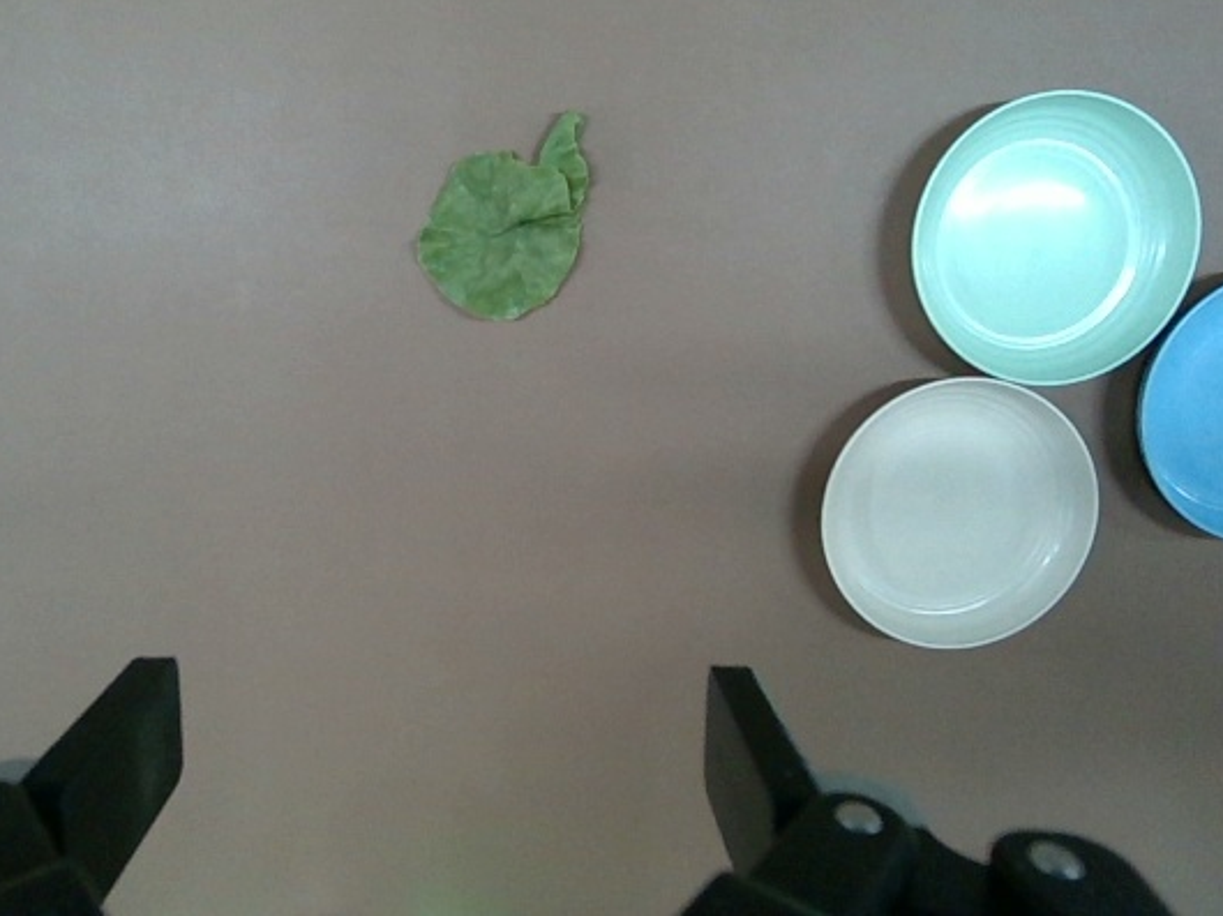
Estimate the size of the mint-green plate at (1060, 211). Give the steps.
Real span ~ 19.7 cm
Edges: (949, 344), (1164, 129)
Span in pixels = sqrt((1164 - 949)**2 + (344 - 129)**2) = 304 px
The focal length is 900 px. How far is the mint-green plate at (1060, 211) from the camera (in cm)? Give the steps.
Distance = focal length * real span / span in pixels = 900 * 19.7 / 304 = 58.3 cm
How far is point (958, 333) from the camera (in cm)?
61.5
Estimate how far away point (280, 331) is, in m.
0.621
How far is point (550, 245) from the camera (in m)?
0.608
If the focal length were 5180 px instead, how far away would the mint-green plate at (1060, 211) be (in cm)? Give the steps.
Distance = focal length * real span / span in pixels = 5180 * 19.7 / 304 = 335.7 cm
